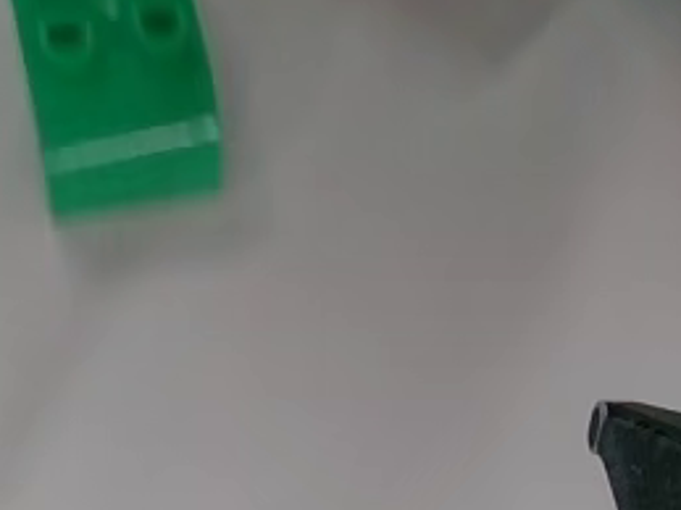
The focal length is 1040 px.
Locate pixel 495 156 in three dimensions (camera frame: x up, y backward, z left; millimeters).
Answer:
(19, -209, -29)

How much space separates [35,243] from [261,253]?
0.136 ft

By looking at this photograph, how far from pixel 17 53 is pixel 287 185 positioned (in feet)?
0.19

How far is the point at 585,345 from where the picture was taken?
19.8 centimetres

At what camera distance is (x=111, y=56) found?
17.8 cm

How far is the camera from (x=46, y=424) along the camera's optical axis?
0.571ft

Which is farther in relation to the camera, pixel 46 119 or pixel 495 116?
pixel 495 116

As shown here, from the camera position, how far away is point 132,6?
0.593 ft

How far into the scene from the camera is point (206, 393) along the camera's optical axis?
0.18m

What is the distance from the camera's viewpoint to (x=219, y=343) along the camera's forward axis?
186mm

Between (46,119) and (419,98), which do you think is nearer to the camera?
(46,119)

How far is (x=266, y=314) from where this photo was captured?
189 millimetres

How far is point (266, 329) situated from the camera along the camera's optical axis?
7.40 inches

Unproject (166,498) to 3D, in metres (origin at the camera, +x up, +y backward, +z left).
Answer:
(-0.042, -0.174, 0.030)

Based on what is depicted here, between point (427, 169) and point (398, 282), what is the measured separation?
24 mm
